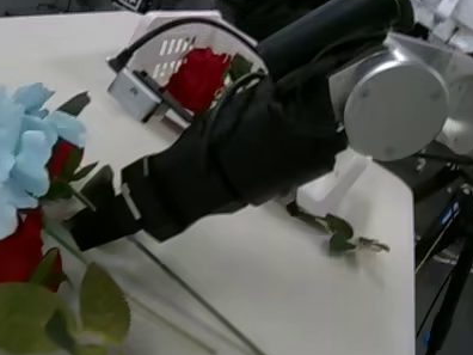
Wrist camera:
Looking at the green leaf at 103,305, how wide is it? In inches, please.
The green leaf at 103,305: about 1.2 inches.
